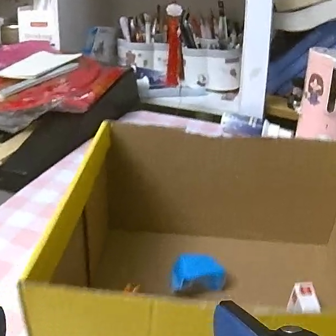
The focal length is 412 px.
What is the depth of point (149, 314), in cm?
18.8
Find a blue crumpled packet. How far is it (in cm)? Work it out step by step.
Position in the image: (197, 272)
Endpoints: (171, 274), (227, 274)
Apparent size = 227 - 171 = 56 px
True size ~ 4.9 cm
Distance from the camera = focal length * true size / apparent size = 412 * 4.9 / 56 = 36.1 cm
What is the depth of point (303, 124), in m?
0.55
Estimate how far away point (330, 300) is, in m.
0.33
